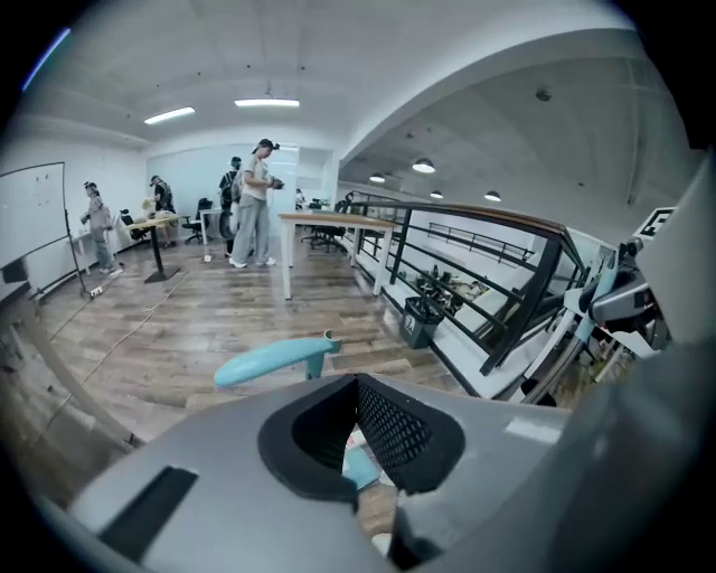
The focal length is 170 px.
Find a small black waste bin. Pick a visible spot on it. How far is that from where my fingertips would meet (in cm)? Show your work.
Where the fingertips would meet: at (368, 366), depth: about 11.0 cm
Small black waste bin: at (421, 321), depth: about 104.6 cm
Ahead = object depth - fingertip depth = 104.6 - 11.0 = 93.6 cm
Right of the fingertips: about 40.7 cm
Down from the fingertips: about 16.2 cm
Total distance = sqrt(ahead^2 + right^2 + down^2) = sqrt(93.6^2 + 40.7^2 + 16.2^2) = 103.3 cm
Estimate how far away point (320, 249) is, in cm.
331.1
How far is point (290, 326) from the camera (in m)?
1.187
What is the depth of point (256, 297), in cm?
145.6
